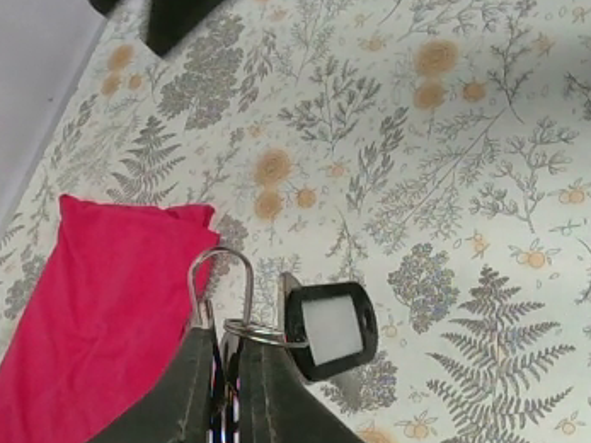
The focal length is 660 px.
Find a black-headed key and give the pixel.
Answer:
(327, 326)

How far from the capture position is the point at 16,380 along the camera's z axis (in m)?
0.648

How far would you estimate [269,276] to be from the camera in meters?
0.602

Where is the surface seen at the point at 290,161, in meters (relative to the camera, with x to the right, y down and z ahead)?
(-0.006, -0.058, 0.649)

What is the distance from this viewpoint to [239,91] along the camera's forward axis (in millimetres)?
716

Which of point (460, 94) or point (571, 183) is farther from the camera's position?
point (460, 94)

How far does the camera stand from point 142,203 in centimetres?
70.7

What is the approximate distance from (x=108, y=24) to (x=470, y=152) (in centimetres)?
53.2

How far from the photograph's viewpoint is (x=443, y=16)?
646 mm

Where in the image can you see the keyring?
(220,254)

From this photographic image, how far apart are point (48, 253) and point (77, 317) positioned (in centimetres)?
11.6

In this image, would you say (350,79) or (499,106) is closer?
(499,106)

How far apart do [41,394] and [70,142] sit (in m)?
0.320

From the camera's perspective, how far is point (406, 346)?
52.5 cm

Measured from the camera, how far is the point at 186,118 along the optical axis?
733 mm

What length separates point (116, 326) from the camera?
629 millimetres

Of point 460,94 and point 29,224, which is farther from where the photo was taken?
point 29,224

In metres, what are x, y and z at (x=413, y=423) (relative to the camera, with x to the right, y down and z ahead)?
(0.087, 0.151, 0.497)

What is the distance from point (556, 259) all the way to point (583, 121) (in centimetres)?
11.8
